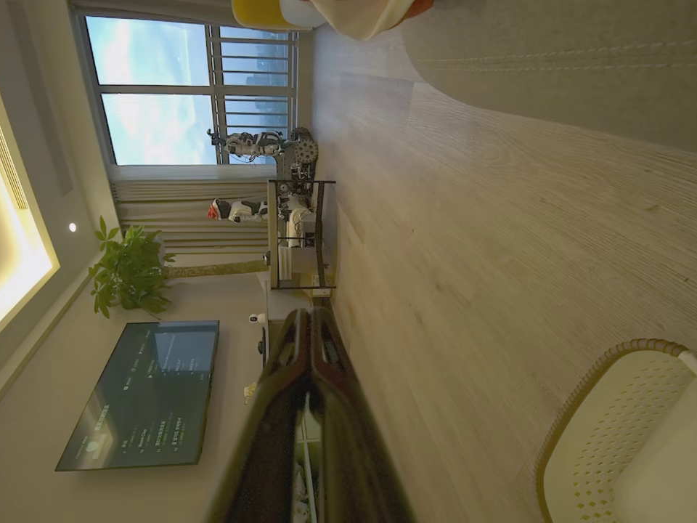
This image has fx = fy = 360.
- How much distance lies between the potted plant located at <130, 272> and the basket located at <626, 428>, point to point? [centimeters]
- 357.0 cm
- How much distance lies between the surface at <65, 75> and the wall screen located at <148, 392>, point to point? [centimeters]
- 295.5 cm
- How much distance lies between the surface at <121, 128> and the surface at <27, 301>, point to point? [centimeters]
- 194.4 cm
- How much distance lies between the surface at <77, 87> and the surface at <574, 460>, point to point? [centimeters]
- 424.5 cm
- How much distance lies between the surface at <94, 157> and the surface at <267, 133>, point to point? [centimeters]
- 182.4 cm
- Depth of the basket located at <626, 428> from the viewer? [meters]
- 0.451 m
